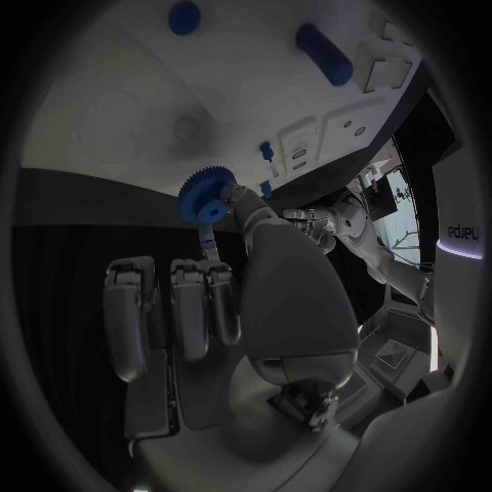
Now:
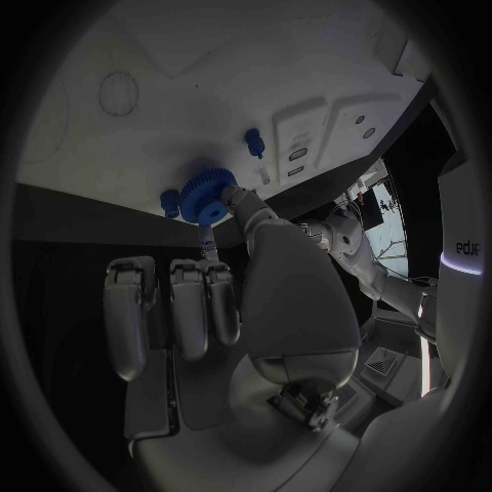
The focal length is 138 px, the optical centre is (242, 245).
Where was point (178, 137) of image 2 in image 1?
[217, 151]
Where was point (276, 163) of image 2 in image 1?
[283, 161]
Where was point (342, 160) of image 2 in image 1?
[341, 153]
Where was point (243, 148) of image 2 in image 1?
[258, 154]
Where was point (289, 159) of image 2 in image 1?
[293, 158]
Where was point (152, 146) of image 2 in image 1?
[200, 156]
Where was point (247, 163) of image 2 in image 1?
[261, 163]
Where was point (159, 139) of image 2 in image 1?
[205, 153]
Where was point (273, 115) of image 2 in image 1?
[278, 132]
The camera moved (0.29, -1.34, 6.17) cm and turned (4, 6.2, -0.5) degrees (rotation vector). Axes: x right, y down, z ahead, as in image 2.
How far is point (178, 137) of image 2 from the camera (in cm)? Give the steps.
Match in image 1: (217, 151)
Lens distortion: too large to triangulate
Estimated depth ≈ 8.4 cm
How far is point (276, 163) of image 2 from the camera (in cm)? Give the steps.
Match in image 1: (283, 161)
Lens distortion: too large to triangulate
Estimated depth ≈ 16.0 cm
